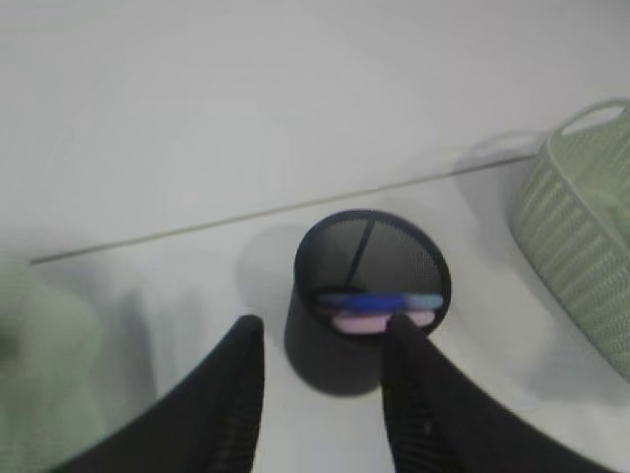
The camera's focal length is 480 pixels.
Hey, is the hand aimed at the holder @ <373, 286> to within about 5 cm?
Answer:
no
